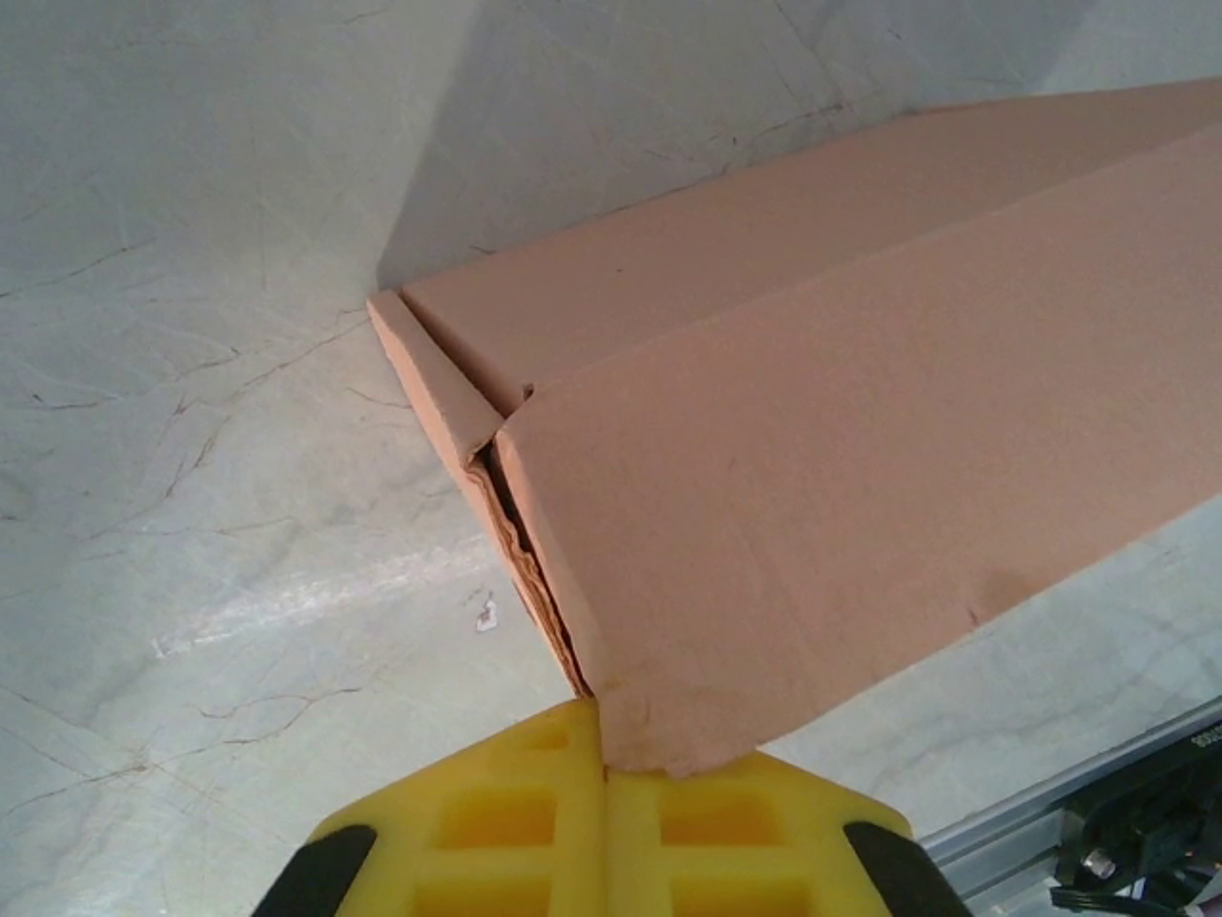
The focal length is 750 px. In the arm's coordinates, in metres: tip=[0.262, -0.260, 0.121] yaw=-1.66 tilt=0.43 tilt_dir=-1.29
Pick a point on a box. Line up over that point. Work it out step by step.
Box: pixel (841, 440)
Spot straight below the gripper: (435, 491)
Offset right in the picture ≈ 0.023 m
Offset up in the picture ≈ 0.038 m
Picture right, in the arm's axes = (cos(yaw), sin(yaw)) = (cos(-1.66), sin(-1.66)) = (-0.089, -0.996)
Picture up, in the arm's axes = (-sin(yaw), cos(yaw)) = (0.996, -0.089)
Move = offset right · picture right + offset up · picture up = 0.023 · (-0.089, -0.996) + 0.038 · (0.996, -0.089) = (0.036, -0.026) m
New position = tip + move = (0.262, -0.260) + (0.036, -0.026) = (0.298, -0.286) m
Length of the move = √(0.036² + (-0.026)²) = 0.044 m
Lined up before the move (within 0.02 m)? 0.044 ≥ 0.02, so no
